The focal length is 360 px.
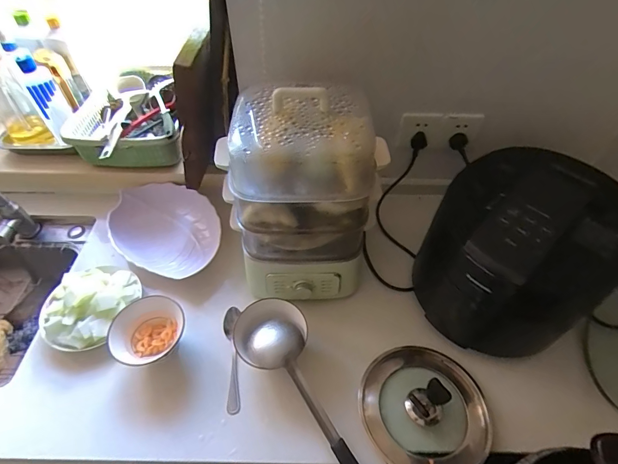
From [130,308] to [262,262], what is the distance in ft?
0.78

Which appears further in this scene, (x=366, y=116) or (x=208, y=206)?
(x=208, y=206)

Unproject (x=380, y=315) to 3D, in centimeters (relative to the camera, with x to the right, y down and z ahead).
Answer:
(13.4, 15.5, 67.4)

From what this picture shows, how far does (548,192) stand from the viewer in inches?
21.62

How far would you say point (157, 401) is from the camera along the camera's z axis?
58.8cm

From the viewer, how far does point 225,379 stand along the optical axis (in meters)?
0.61

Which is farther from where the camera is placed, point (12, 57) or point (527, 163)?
point (12, 57)

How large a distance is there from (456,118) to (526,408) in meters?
0.54

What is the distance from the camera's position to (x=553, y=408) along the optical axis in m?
0.58

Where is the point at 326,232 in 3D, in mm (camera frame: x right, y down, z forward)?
(30, 0, 604)

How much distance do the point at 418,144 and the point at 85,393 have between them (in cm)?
78.5

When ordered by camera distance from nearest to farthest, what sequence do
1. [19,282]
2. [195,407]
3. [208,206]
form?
[195,407] → [208,206] → [19,282]

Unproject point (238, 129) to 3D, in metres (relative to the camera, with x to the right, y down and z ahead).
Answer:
(-0.098, -0.144, 0.505)

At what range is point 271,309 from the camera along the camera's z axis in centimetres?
62.5

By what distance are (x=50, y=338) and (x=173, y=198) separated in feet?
1.13

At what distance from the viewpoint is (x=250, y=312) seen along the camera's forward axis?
0.62m

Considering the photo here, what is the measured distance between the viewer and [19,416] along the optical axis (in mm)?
592

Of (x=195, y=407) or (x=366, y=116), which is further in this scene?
(x=195, y=407)

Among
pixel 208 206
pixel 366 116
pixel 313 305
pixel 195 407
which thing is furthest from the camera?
pixel 208 206

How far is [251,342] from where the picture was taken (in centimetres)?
58.9

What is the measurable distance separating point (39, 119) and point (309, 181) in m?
0.70

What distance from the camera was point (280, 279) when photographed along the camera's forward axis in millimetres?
658

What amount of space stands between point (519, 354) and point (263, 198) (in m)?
0.50
